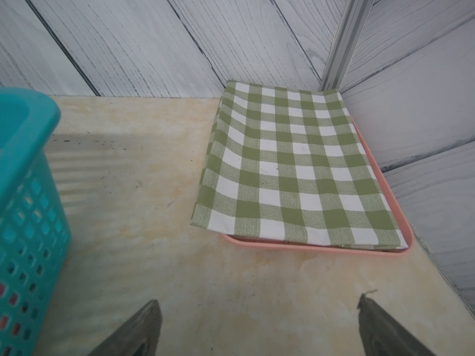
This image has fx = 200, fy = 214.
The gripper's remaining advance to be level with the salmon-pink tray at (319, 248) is eighty-one millimetres.
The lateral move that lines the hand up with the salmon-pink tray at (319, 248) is fifty-three millimetres to the right.
